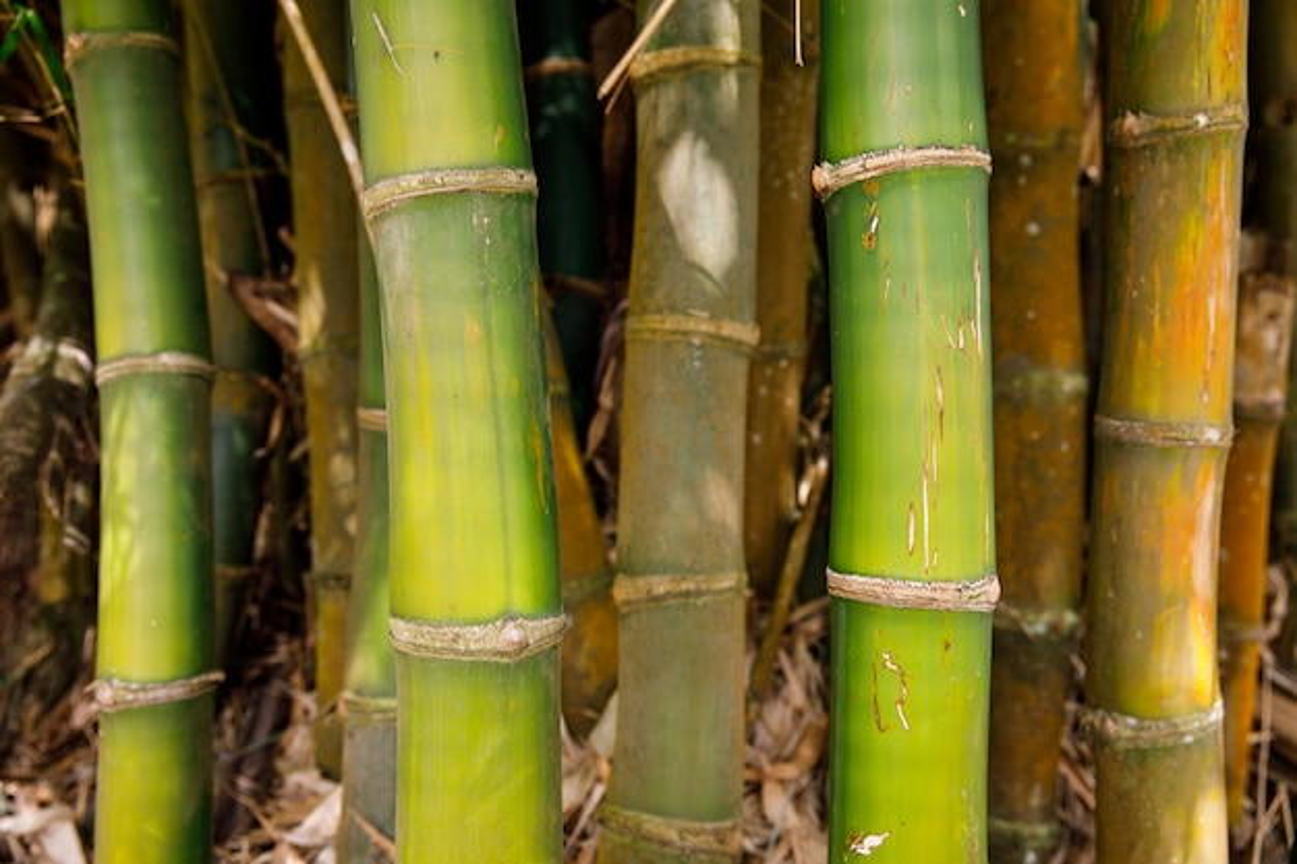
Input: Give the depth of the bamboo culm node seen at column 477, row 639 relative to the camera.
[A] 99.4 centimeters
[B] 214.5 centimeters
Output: A
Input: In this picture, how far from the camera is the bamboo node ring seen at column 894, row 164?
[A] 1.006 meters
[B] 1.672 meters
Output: A
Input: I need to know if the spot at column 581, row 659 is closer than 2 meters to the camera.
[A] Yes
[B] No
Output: A
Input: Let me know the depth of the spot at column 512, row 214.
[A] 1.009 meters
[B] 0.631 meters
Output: A
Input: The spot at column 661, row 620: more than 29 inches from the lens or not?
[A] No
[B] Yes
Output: B
